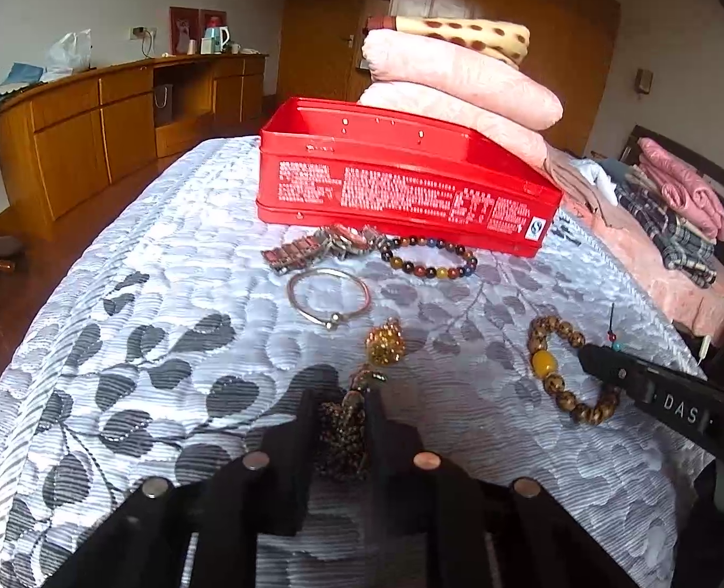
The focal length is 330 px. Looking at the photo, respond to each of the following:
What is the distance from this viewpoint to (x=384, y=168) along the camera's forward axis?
0.700 ft

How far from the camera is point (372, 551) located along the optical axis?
0.279 feet

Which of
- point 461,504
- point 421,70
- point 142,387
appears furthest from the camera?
point 421,70

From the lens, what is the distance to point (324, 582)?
0.07 m

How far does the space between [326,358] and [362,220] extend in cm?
12.3

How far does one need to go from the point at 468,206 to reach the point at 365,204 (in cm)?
7.8

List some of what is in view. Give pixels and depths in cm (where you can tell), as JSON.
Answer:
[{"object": "dark beaded tassel", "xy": [346, 440], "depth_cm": 11.2}, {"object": "thin silver bangle", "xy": [328, 296]}, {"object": "link-band wristwatch", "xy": [324, 246]}, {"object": "glossy multicoloured round-bead bracelet", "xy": [430, 261]}, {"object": "open red tin", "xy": [405, 193], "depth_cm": 22.6}, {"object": "gold glittery ball charm", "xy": [384, 346], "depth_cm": 15.4}]

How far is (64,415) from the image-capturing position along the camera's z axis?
0.09m

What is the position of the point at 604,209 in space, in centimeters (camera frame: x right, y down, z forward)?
(73.8, -27.0, 78.4)

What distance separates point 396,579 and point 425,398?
8.0 centimetres

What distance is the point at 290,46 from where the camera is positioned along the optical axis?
3139mm

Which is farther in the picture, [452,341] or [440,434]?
[452,341]

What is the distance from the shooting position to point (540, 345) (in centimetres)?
17.4

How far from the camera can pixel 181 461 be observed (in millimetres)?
95

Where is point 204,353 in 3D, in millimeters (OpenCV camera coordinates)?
(-72, 26, 137)

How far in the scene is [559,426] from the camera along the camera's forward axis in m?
0.14

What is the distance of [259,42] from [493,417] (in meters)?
4.02

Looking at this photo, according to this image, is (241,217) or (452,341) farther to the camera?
(241,217)
